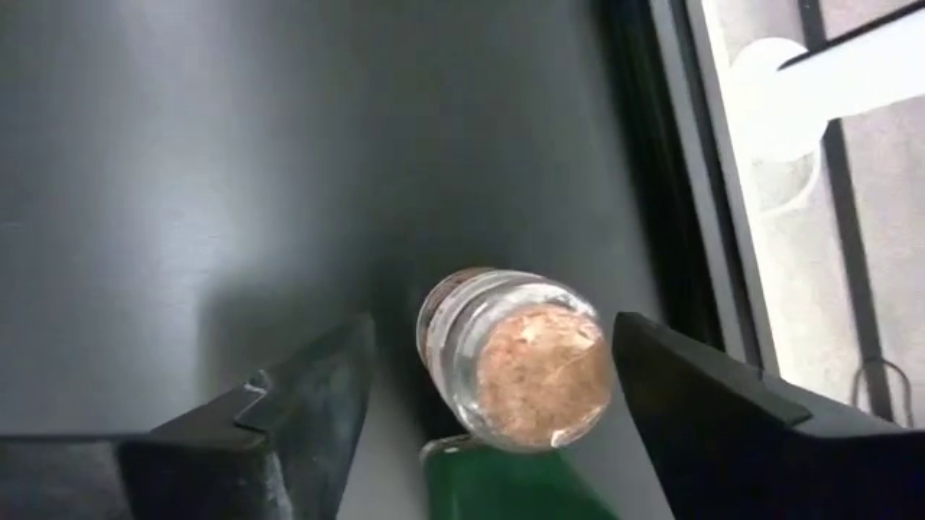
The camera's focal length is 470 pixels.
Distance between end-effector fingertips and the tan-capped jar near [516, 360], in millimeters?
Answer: 10
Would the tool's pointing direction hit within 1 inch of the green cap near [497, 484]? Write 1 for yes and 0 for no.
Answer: 0
